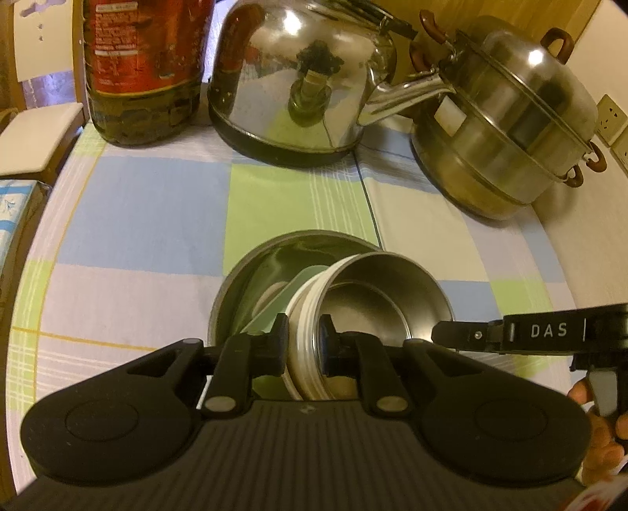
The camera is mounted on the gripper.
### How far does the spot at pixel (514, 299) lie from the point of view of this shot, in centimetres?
35.6

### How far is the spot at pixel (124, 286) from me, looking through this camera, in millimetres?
226

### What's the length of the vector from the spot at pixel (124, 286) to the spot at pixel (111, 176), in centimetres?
14.3

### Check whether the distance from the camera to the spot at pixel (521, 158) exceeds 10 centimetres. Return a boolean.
True

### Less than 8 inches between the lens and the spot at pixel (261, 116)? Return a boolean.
False

